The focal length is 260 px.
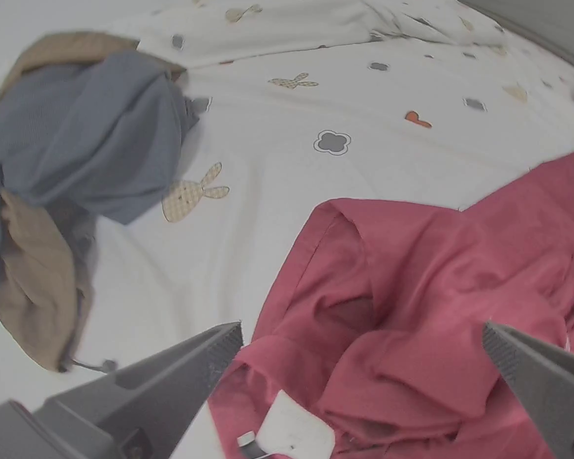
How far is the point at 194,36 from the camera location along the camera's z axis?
1.554 ft

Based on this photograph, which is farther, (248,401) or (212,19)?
(212,19)

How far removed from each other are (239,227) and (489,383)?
230mm

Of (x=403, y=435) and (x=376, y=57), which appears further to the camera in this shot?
(x=376, y=57)

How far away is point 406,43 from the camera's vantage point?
1.520 feet

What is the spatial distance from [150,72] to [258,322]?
0.970ft

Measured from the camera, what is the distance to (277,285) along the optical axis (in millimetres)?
206

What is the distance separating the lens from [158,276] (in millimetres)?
236

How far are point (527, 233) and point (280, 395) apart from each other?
25.5 cm

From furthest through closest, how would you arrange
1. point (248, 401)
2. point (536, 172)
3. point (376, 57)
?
point (376, 57)
point (536, 172)
point (248, 401)

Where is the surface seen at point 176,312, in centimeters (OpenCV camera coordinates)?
(-9.5, 7.0, 21.5)

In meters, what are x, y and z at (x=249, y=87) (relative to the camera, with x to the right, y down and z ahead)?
(-0.071, -0.227, 0.388)

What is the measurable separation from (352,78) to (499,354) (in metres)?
0.44

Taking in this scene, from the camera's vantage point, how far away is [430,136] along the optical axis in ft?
0.93

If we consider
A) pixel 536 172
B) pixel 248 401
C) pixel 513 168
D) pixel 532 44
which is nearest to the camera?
pixel 248 401

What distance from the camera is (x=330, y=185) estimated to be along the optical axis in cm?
26.3

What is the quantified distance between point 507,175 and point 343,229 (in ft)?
0.76

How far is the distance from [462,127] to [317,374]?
357 millimetres

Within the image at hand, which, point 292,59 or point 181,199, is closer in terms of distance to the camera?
point 181,199

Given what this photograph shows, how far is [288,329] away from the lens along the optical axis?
18.4cm

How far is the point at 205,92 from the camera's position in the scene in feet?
1.31

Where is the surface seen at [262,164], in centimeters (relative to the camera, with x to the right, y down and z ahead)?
(-3.0, -7.3, 29.2)

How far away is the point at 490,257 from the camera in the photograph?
149 millimetres
